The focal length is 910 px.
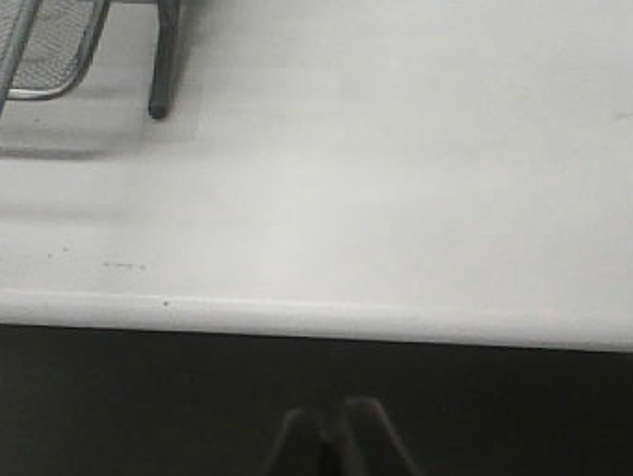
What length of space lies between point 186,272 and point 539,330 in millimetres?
164

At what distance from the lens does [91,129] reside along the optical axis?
1.576 ft

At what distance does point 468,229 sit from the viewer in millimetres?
436

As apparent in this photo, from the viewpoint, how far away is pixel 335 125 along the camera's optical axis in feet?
1.557

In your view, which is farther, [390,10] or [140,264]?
[390,10]

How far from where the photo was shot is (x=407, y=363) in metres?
1.036

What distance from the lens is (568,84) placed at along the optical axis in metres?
0.482

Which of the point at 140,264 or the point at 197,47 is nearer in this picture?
the point at 140,264

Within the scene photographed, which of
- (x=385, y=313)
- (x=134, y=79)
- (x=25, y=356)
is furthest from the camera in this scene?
(x=25, y=356)

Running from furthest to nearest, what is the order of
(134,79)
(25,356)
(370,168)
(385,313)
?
(25,356), (134,79), (370,168), (385,313)

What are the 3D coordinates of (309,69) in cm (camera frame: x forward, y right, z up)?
(49.6, -0.4, 9.1)

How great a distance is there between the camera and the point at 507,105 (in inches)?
18.74

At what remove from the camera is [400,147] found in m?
0.464

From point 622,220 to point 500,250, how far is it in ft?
0.200

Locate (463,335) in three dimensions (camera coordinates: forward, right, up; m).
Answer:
(0.412, 0.066, -0.044)

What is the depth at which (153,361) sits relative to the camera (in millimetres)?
1082

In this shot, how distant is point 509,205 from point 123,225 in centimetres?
18.8

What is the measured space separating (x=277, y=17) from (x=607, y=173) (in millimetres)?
202

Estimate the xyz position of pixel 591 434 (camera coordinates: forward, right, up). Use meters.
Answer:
(1.112, 0.333, -0.237)

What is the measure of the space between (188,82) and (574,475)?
2.600 feet

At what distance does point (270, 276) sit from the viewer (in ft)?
1.404

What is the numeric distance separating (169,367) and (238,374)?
0.082 metres

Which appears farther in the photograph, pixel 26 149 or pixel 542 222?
pixel 26 149
